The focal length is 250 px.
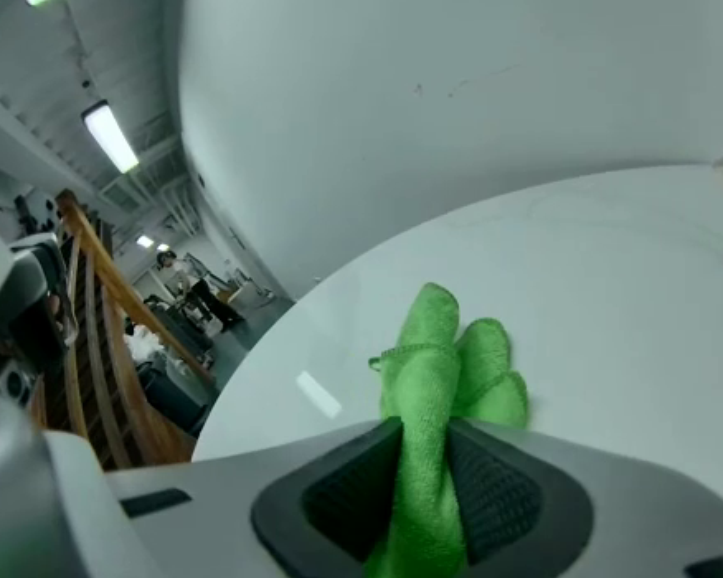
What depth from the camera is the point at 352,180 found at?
72.6 centimetres

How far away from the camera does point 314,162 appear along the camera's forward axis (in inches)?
32.14

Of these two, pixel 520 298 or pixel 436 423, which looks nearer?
pixel 436 423

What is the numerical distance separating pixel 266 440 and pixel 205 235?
5183 millimetres

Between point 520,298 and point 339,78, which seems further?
point 339,78

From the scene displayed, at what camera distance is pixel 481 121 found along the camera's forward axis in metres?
0.346

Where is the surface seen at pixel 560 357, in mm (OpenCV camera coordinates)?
(112, 40, 109)

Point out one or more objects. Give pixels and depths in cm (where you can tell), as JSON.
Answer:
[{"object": "counter", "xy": [685, 312]}, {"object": "cloth", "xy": [438, 359], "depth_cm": 11.7}]

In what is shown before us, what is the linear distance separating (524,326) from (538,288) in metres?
0.042

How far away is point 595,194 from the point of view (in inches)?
8.05

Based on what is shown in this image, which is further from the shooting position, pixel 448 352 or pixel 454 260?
pixel 454 260

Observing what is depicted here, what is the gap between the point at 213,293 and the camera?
3.729 meters

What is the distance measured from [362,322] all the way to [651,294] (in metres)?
0.255

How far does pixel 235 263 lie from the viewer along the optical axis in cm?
437.4

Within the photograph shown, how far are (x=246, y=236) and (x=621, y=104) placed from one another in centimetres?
299.7

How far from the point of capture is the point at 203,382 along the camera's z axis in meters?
2.053

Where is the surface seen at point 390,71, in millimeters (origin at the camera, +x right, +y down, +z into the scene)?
(34, -433, 406)

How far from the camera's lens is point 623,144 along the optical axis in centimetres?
19.3
